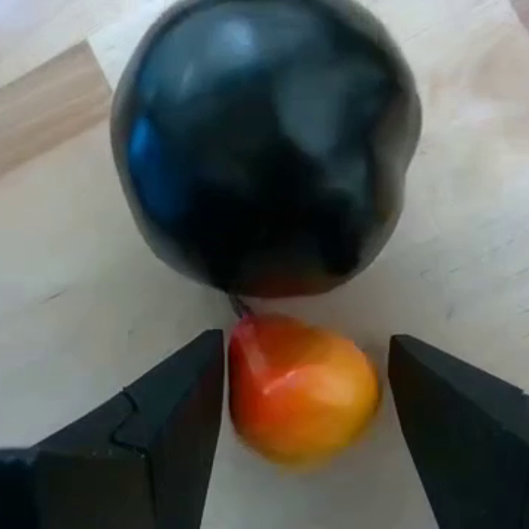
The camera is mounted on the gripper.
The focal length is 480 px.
Input: gripper aperture needed for the small orange-red fruit near (246,390)?
(1) 8.9 cm
(2) 5.2 cm
(3) 3.1 cm
Output: 3
Input: Camera-wise, the small orange-red fruit near (246,390) or the dark round plum near (263,138), which is closer?
(1) the dark round plum
(2) the small orange-red fruit
Output: 1
